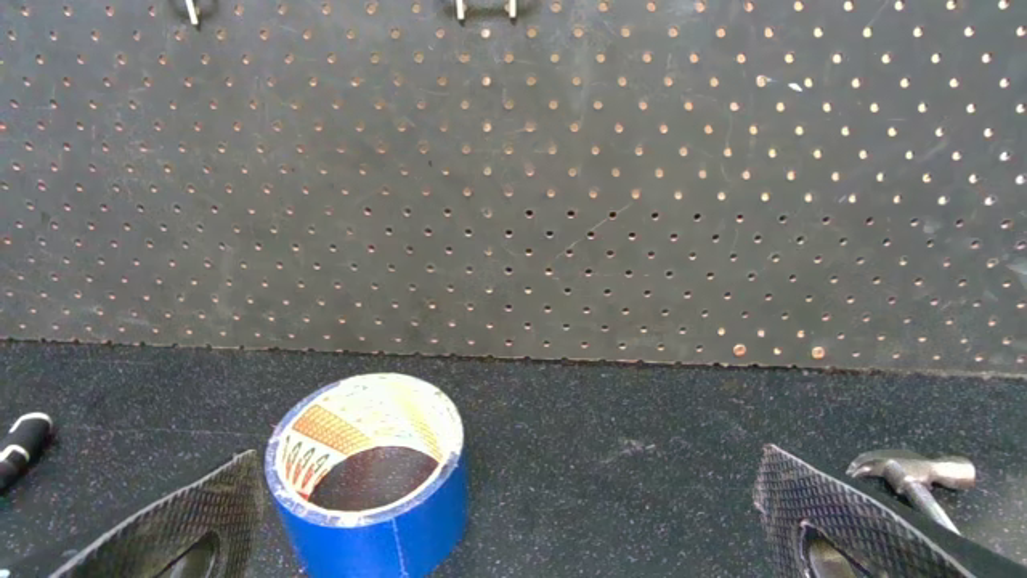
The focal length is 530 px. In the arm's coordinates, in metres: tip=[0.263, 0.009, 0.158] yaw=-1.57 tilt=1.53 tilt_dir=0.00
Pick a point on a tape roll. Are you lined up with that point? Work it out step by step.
Tape roll: pixel (373, 472)
Spot straight below the gripper: below the image
Offset right in the image: about -0.078 m
Offset up in the image: about 0.124 m
Image right, in the arm's axes = (cos(yaw), sin(yaw)) = (cos(-1.57), sin(-1.57)) = (0.001, -1.000)
Image up, in the arm's axes = (-sin(yaw), cos(yaw)) = (1.000, 0.001)
Move = offset right * image right + offset up * image up = -0.078 * (0.001, -1.000) + 0.124 * (1.000, 0.001) = (0.124, 0.078) m
Target = tip + move = (0.263, 0.009) + (0.124, 0.078) = (0.387, 0.087) m
Distance to move = sqrt(0.124^2 + 0.078^2) = 0.146 m
Lined up (within 0.02 m)? 0.146 >= 0.02, so no
